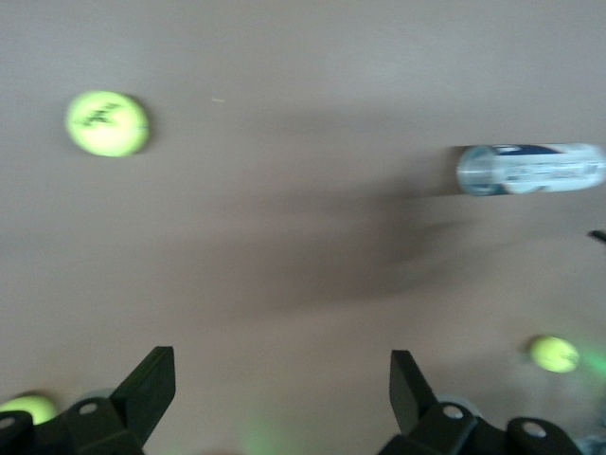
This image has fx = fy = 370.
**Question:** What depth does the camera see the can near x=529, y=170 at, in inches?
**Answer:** 20 inches.

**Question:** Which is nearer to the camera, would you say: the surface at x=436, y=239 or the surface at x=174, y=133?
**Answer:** The surface at x=174, y=133.

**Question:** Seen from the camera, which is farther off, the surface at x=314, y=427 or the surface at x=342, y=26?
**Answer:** The surface at x=314, y=427.

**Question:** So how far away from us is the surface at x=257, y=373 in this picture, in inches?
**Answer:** 24 inches.

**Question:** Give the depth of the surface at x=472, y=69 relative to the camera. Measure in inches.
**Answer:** 20 inches.

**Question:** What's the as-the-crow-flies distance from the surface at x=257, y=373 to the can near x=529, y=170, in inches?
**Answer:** 20 inches.

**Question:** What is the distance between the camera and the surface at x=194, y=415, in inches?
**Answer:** 23 inches.

